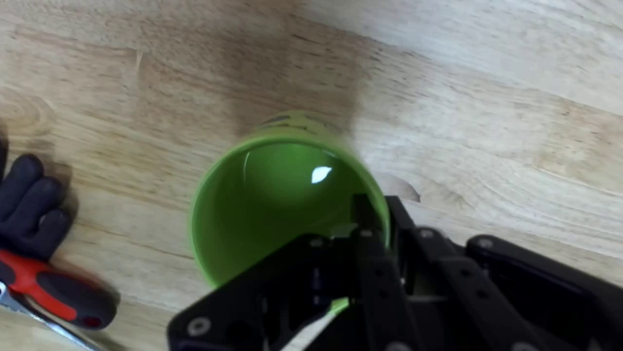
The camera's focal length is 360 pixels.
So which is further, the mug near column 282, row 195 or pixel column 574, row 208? pixel column 574, row 208
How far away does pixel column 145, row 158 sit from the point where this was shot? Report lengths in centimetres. about 26.7 centimetres
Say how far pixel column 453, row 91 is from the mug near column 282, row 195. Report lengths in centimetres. about 13.9 centimetres
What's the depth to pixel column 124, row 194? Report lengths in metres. about 0.276 metres
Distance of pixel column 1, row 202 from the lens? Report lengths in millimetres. about 258 millimetres
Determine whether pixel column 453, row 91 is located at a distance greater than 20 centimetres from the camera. yes
